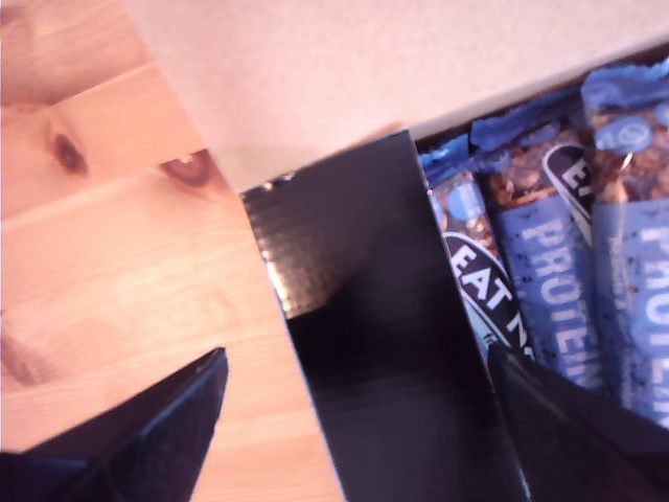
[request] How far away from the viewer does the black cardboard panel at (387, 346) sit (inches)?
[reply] Roughly 5.1in.
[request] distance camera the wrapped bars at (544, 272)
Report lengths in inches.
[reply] The camera is 5.6in from the wrapped bars at (544, 272).
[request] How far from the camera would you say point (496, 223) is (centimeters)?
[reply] 14.7cm from the camera.
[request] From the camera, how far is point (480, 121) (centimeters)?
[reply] I'd estimate 13.8cm.
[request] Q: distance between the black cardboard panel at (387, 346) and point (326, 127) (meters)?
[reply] approx 0.061m
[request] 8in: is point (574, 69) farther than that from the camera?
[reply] No.
